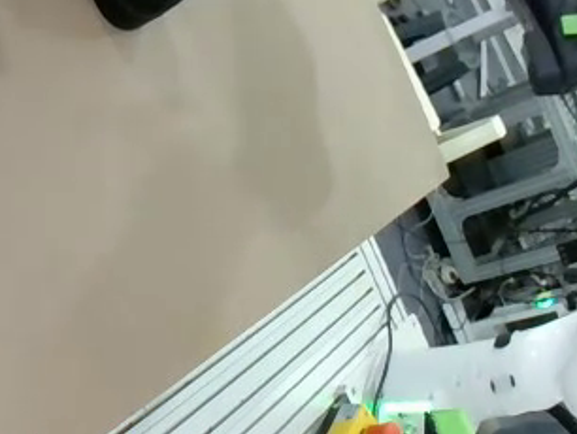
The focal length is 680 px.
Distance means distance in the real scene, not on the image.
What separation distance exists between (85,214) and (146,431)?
268 mm

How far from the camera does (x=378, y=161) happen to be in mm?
893

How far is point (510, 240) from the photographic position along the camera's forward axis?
9.188 ft

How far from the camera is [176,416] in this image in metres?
0.71

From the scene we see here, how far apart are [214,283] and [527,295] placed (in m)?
2.49

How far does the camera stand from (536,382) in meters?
0.82

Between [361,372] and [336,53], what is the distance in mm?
443

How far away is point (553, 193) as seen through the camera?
247.9cm

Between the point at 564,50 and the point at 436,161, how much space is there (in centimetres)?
30.6

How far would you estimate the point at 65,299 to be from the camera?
0.49 m

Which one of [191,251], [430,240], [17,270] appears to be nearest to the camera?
[17,270]

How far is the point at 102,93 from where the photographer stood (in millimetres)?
572

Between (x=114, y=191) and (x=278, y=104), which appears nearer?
(x=114, y=191)

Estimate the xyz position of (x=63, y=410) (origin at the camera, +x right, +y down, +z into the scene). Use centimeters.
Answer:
(-16.1, 13.9, 46.1)

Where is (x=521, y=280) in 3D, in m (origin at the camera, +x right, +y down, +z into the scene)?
(1.002, 0.262, 2.823)

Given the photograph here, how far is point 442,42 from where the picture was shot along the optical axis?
8.696ft

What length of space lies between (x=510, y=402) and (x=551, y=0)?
0.51 m

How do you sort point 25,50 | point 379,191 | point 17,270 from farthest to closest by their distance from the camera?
point 379,191
point 25,50
point 17,270

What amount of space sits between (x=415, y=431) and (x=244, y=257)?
44.1 centimetres

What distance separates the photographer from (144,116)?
0.60 m

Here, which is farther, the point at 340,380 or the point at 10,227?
the point at 340,380

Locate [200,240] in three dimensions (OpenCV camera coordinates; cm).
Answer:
(-7.8, 2.1, 61.2)
